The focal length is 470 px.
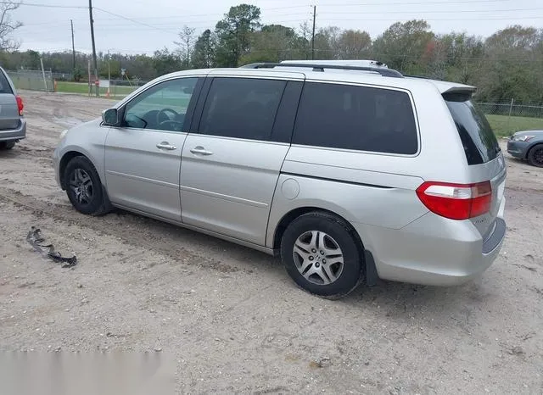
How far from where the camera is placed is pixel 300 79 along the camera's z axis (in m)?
3.96

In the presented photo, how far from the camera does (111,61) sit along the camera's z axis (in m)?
68.6

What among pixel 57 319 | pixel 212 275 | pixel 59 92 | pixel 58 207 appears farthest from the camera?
pixel 59 92

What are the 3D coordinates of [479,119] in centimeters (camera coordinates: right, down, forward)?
(175, -66, 390)

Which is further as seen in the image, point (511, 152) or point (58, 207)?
point (511, 152)

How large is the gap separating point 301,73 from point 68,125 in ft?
45.1

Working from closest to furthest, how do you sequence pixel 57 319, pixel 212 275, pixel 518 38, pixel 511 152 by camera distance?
1. pixel 57 319
2. pixel 212 275
3. pixel 511 152
4. pixel 518 38

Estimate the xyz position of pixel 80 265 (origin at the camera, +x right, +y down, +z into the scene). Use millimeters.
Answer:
(-1753, 626, 4266)

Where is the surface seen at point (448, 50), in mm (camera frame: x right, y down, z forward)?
(21145, -17595, 55656)

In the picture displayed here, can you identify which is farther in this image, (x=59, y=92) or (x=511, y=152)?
(x=59, y=92)

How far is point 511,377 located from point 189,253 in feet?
9.70

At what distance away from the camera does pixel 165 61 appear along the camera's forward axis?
188ft

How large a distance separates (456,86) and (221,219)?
229cm

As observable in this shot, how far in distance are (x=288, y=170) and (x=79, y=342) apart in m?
1.97

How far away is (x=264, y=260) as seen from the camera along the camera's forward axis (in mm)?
4605

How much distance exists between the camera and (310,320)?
352 centimetres

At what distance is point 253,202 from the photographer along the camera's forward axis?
4008mm

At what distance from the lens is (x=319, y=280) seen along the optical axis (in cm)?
383

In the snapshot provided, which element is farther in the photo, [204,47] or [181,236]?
[204,47]

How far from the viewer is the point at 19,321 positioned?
3.31m

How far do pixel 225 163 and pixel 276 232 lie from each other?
2.52 feet

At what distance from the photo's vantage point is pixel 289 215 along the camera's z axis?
3879 millimetres

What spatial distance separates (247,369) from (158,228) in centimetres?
276
